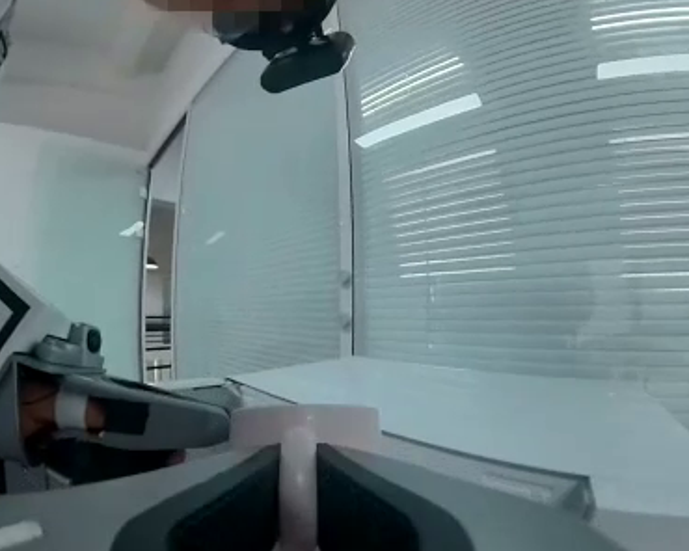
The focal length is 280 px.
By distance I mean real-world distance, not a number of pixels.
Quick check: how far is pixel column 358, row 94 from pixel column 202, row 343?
39.6 in
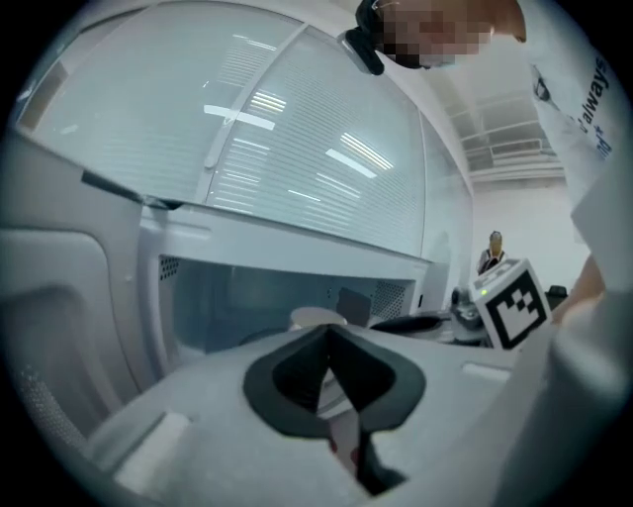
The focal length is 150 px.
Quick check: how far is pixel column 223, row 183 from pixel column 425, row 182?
44.9 in
